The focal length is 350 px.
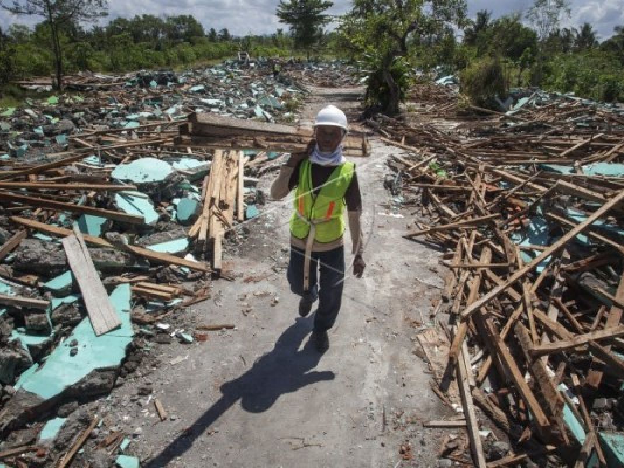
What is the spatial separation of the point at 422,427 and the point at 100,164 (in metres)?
7.28

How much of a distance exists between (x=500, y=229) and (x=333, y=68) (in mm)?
36602

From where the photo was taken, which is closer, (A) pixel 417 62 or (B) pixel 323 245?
(B) pixel 323 245

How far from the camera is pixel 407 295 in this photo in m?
4.72

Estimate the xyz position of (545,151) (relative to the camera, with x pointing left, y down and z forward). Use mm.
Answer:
(-5612, -1987, 8633)

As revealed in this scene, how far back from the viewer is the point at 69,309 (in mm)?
3742

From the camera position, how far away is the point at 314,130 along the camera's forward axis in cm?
290

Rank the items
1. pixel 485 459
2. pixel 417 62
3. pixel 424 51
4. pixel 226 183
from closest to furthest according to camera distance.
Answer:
pixel 485 459, pixel 226 183, pixel 424 51, pixel 417 62

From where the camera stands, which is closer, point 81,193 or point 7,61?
point 81,193

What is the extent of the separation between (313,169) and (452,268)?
2882 millimetres

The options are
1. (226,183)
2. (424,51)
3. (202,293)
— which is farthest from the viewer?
(424,51)

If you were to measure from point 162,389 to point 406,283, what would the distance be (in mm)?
3280

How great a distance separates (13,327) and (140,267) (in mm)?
1451

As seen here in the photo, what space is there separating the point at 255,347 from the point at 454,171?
6.64 metres

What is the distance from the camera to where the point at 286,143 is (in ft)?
9.62

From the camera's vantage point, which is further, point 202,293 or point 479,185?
point 479,185

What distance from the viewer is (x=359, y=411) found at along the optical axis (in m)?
3.13

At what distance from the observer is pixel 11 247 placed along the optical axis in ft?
14.1

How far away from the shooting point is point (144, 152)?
25.6 ft

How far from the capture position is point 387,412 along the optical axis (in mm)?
3144

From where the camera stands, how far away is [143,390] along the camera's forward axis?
3.21 meters

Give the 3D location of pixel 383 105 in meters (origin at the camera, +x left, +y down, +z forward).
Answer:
(-3.11, -5.57, 15.43)

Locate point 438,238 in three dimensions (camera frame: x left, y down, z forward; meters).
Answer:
(-2.09, 0.07, 5.93)
